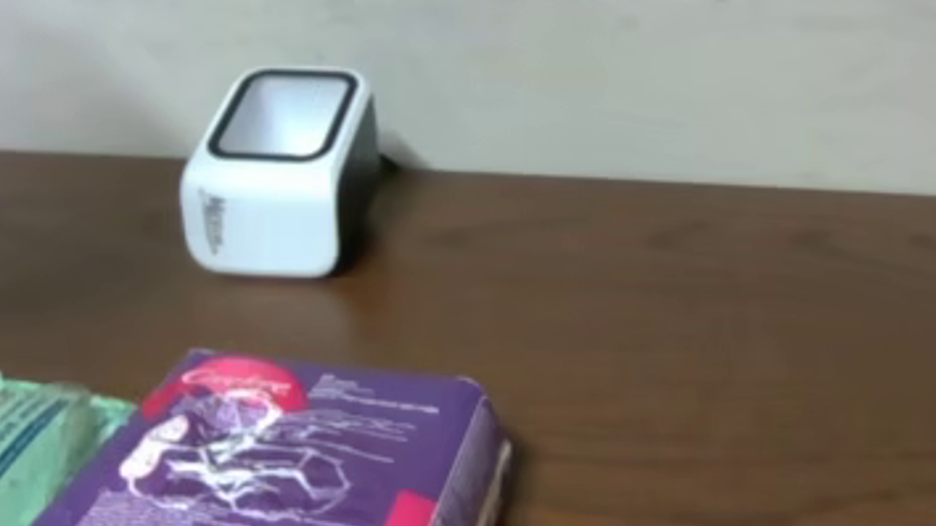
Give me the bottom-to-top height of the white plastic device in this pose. 0.085 m
